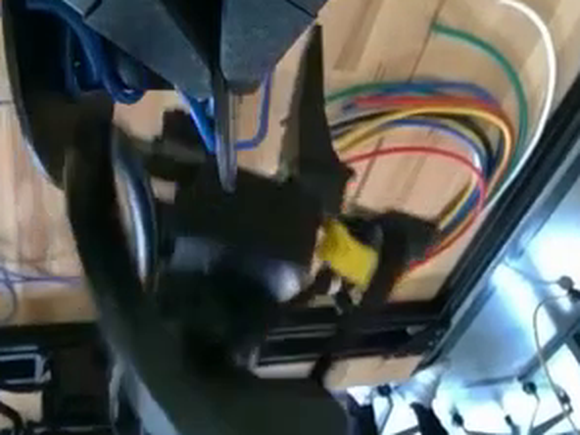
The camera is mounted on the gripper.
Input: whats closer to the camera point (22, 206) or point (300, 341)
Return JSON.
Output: {"value": "point (22, 206)"}
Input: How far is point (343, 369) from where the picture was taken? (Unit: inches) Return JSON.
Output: {"value_in": 30.1}
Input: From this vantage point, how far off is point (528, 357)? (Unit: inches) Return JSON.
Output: {"value_in": 125.1}
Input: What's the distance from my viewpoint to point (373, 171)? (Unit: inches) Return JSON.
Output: {"value_in": 20.1}
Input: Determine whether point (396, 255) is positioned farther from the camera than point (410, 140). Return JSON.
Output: {"value": false}
